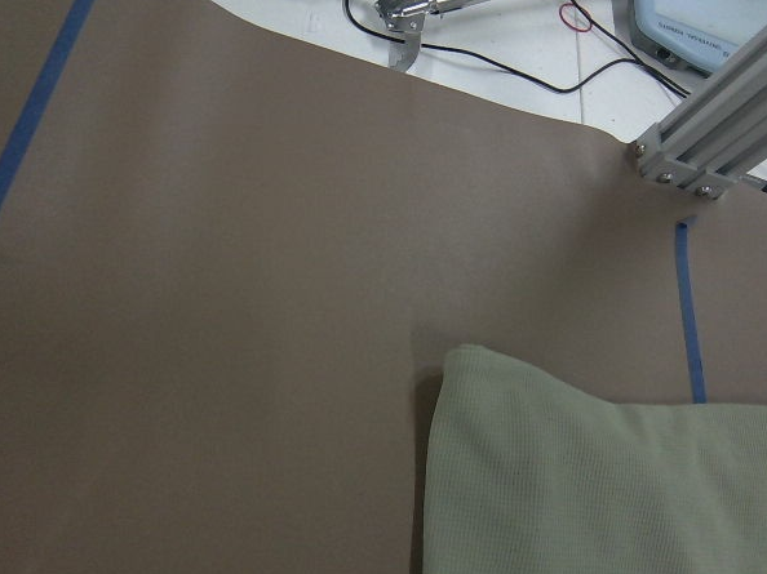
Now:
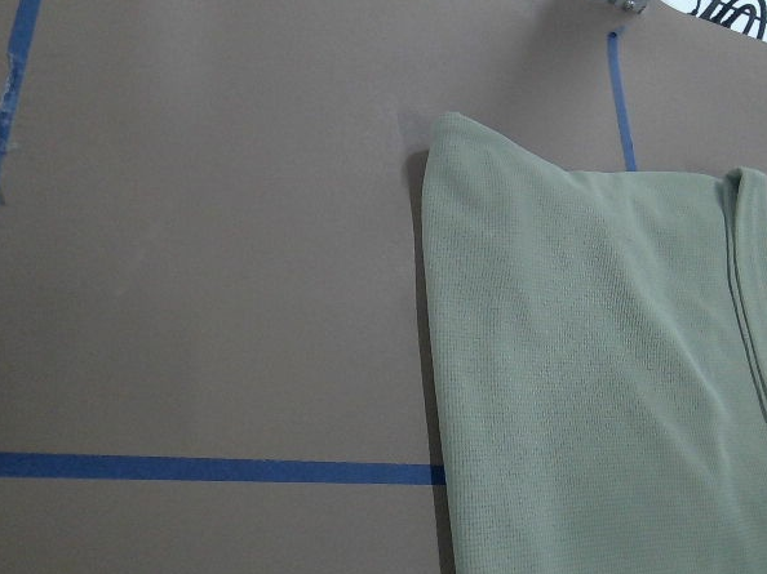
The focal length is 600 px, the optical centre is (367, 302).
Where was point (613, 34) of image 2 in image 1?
[683, 224]
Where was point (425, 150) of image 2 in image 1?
[438, 379]
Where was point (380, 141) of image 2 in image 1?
[382, 368]
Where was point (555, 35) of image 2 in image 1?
[612, 227]
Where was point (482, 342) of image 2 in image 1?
out of view
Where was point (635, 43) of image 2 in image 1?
[709, 234]
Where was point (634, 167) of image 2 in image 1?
[703, 395]
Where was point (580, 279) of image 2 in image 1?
[625, 564]
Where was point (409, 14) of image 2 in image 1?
[437, 204]
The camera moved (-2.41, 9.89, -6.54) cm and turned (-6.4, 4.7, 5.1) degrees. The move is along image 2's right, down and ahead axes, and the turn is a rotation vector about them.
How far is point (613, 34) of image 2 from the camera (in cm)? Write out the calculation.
Match in image 1: (683, 224)
Lens distortion: small
With the camera's turn undone = (683, 224) rotated by (6.4, -4.7, -5.1) degrees = (618, 133)
Disparity in y = 133 - 34 = 99 px
Pixels from centre = 133 - 302 = -169 px
Depth = (focal length * move down - pixels from centre * move ahead) / disparity = (600 * 9.89 - (-169) * (-6.54)) / 99 = (5934 - 1105.26) / 99 = 4828.74 / 99 = 48.8 cm
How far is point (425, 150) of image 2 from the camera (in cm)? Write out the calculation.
Match in image 1: (438, 379)
Lens distortion: small
With the camera's turn undone = (438, 379) rotated by (6.4, -4.7, -5.1) degrees = (392, 307)
Disparity in y = 307 - 150 = 157 px
Pixels from centre = 307 - 302 = 5 px
Depth = (focal length * move down - pixels from centre * move ahead) / disparity = (600 * 9.89 - 5 * (-6.54)) / 157 = (5934 - (-32.7)) / 157 = 5966.7 / 157 = 38.0 cm
